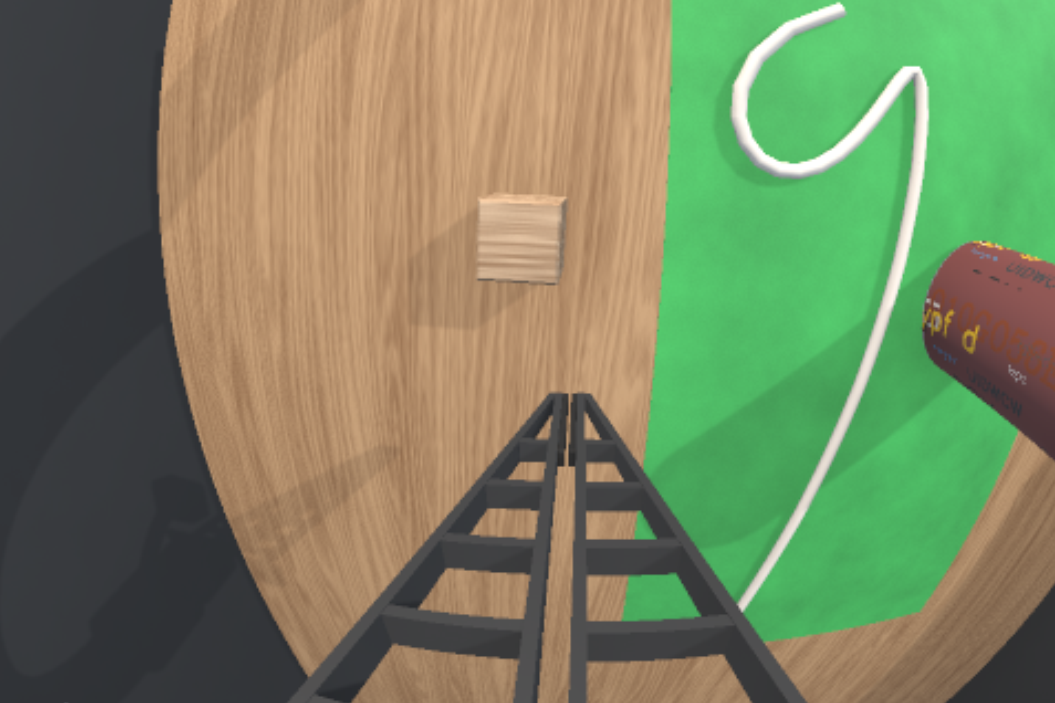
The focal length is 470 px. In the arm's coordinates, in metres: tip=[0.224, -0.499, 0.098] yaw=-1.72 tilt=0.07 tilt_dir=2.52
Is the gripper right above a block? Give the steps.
Block: at (520, 237)
Where the gripper would land: (579, 320)
Error right in the image: about -0.020 m
Error up in the image: about 0.041 m
Image right, in the arm's axes = (cos(yaw), sin(yaw)) = (cos(-1.72), sin(-1.72)) = (-0.149, -0.989)
Image up, in the arm's axes = (-sin(yaw), cos(yaw)) = (0.989, -0.149)
Move = error right * image right + error up * image up = -0.020 * (-0.149, -0.989) + 0.041 * (0.989, -0.149) = (0.044, 0.014) m
Target = tip + move = (0.224, -0.499) + (0.044, 0.014) = (0.268, -0.485) m
Distance to move = sqrt(0.044^2 + 0.014^2) = 0.046 m
Lined up (within 0.02 m)? 0.046 >= 0.02, so no
